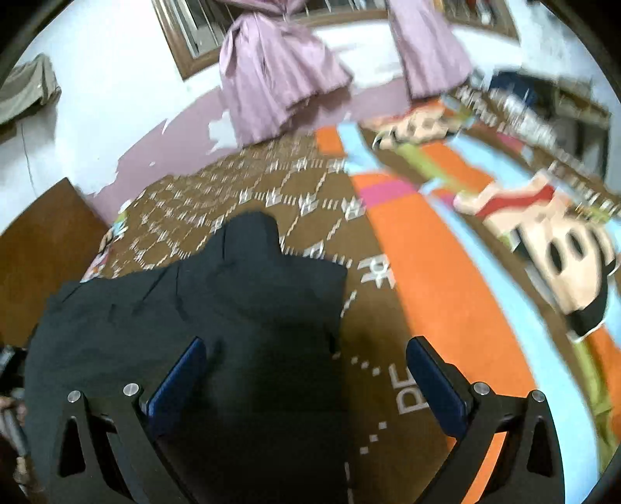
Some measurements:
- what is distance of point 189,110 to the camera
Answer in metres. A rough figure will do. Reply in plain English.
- Looks like 0.71 meters.
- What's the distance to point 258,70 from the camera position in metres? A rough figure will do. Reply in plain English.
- 0.58 meters, roughly.
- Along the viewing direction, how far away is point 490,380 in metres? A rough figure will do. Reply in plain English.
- About 0.10 meters from the camera.
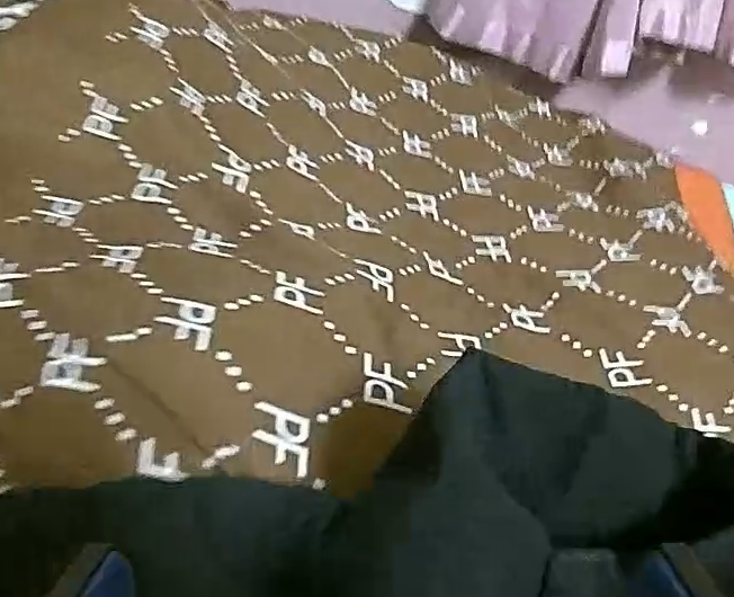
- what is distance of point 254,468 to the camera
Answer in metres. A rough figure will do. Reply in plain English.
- Looks like 0.28 meters.
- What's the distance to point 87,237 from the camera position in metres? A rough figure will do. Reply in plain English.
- 0.38 meters, roughly.
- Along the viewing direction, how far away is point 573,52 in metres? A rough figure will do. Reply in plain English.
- About 0.74 meters from the camera.
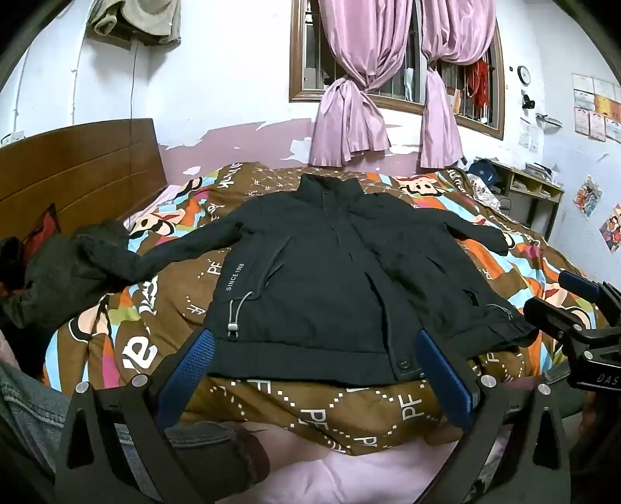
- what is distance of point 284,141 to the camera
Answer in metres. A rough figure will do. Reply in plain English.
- Looks like 1.26 meters.
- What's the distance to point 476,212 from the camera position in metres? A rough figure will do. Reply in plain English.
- 0.85 meters, roughly.
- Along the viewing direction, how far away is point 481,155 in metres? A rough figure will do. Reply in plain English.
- About 1.30 meters from the camera.
